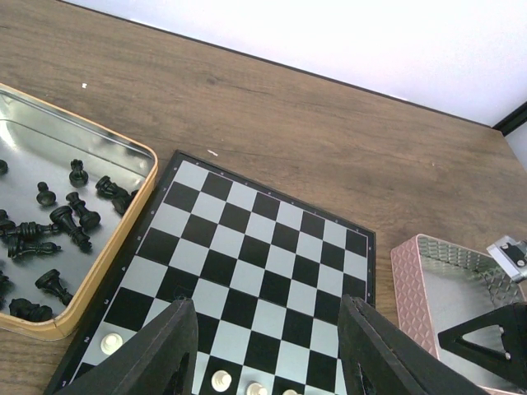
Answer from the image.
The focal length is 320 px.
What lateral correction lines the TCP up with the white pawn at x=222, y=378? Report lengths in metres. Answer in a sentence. Measured sideways from the fingers, the position of the white pawn at x=222, y=378 is 0.038 m to the left.
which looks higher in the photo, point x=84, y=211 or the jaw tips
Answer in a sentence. Point x=84, y=211 is higher in the photo.
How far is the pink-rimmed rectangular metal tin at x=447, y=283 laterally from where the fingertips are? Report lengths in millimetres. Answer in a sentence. For the fingers to line up with the pink-rimmed rectangular metal tin at x=447, y=283, the hand should shift 254 mm to the right.
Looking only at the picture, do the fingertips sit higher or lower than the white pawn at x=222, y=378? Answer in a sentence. The fingertips are higher in the picture.
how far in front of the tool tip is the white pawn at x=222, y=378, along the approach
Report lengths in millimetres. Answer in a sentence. The remaining forward travel before the fingers are even with the white pawn at x=222, y=378 is 110 mm.
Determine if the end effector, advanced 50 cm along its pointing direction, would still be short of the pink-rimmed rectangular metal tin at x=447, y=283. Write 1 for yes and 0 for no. 0
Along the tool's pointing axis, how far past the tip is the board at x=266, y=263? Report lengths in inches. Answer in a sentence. Moving straight along its axis, the tool tip reaches the level of the board at x=266, y=263 after 8.5 in.
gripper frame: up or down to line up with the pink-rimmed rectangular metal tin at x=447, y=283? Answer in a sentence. To aim directly at the pink-rimmed rectangular metal tin at x=447, y=283, the end effector must shift, in its own frame, down.
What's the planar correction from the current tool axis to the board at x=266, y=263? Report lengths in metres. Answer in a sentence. To center the board at x=266, y=263 on the tool axis, the gripper moves 0.001 m to the left and 0.137 m down.
